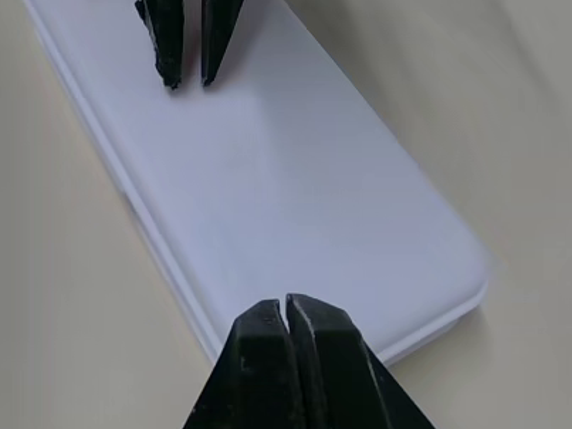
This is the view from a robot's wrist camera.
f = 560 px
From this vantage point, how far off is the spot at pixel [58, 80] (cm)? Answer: 21.1
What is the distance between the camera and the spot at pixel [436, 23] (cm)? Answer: 24.7
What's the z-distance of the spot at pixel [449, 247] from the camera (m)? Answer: 0.152
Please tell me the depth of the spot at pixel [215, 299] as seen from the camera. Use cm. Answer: 14.2
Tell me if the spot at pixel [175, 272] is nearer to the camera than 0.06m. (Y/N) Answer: N.
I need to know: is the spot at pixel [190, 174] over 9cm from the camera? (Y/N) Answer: Y.
